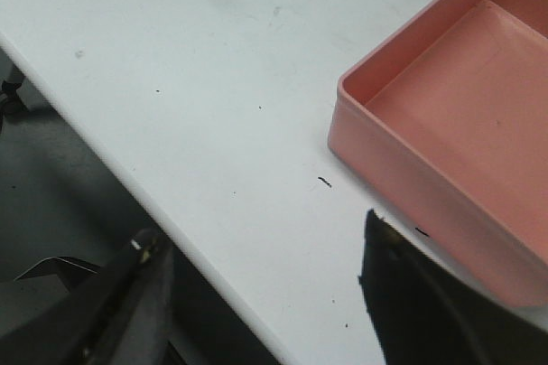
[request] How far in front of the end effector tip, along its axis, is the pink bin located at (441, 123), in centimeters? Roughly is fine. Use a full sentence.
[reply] Depth-wise, along the approach, the pink bin located at (441, 123) lies in front of the fingers by 34 cm.
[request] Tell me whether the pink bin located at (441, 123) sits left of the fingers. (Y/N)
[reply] N
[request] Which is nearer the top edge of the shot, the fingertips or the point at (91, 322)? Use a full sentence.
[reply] The fingertips are closer to the top edge than the point at (91, 322).
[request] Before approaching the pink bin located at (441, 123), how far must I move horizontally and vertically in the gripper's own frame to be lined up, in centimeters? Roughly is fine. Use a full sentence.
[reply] The gripper should go 18 cm to the right and 8 cm down.
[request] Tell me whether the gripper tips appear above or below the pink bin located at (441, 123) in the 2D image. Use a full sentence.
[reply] The gripper tips appear below the pink bin located at (441, 123) in the 2D image.
